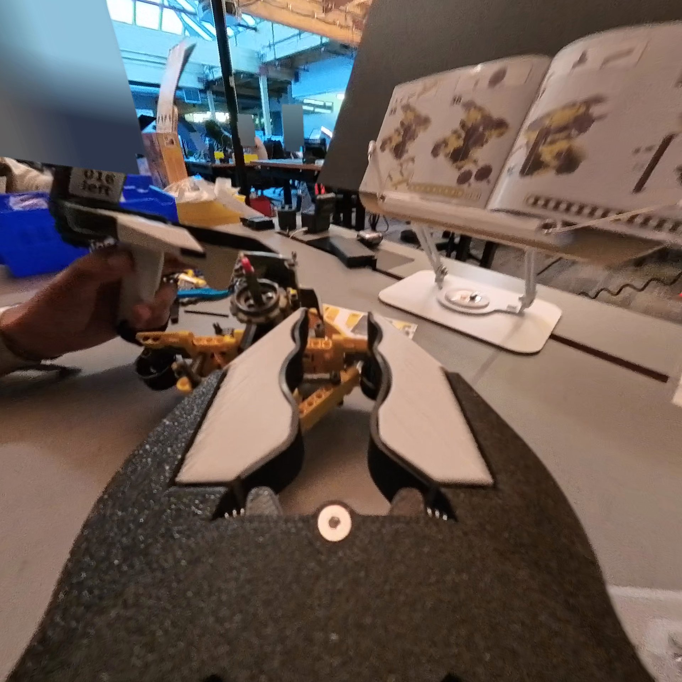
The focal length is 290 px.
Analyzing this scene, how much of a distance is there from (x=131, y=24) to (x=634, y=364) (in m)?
7.717

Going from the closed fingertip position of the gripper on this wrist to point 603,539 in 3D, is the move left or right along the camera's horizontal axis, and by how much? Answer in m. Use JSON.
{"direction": "right", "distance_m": 0.158}

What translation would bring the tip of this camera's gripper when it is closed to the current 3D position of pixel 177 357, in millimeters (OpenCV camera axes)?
(-127, 27, 70)

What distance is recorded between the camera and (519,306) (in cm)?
39.8

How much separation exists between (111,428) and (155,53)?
24.179 ft

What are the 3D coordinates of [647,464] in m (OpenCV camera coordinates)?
(0.229, 0.092, 0.214)

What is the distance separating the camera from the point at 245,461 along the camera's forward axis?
67 mm

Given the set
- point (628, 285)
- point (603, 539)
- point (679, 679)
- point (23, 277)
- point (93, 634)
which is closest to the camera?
point (93, 634)

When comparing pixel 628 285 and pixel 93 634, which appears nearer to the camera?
pixel 93 634

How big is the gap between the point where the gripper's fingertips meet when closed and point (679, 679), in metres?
0.189

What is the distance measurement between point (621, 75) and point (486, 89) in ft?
0.354

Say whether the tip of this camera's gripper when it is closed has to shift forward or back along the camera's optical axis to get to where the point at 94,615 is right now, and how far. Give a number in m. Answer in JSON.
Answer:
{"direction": "back", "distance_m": 0.108}

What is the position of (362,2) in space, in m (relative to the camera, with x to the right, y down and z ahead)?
(0.366, -5.872, 4.960)

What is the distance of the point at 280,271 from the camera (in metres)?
0.221

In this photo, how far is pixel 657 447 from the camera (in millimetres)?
226

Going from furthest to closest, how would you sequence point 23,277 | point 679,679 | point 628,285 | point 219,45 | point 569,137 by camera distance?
1. point 628,285
2. point 219,45
3. point 23,277
4. point 569,137
5. point 679,679

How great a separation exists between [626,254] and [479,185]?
0.136 metres

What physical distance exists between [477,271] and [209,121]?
510.0 centimetres

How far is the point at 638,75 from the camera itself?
20.1 centimetres

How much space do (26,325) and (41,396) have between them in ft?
0.251

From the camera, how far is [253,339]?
201 mm

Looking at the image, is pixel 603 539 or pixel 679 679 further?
pixel 603 539

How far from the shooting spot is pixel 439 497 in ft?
0.205

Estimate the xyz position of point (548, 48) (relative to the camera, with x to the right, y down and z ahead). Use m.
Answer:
(0.180, -0.253, 0.247)

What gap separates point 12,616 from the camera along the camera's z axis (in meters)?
0.140

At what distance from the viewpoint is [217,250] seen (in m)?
0.273
